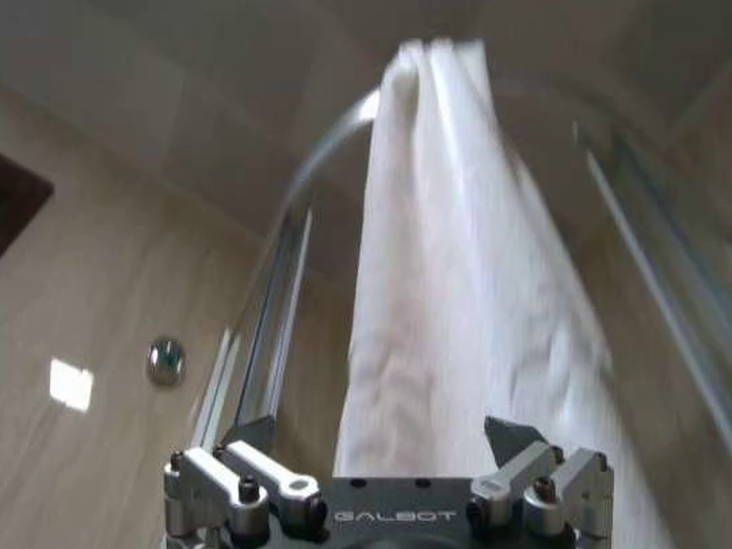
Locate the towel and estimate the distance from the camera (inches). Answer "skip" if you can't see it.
[442, 289], 14.4 inches
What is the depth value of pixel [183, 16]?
45.3 inches
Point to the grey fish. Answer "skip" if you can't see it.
skip
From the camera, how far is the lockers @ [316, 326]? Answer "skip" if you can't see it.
skip
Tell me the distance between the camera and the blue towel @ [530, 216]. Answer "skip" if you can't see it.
skip
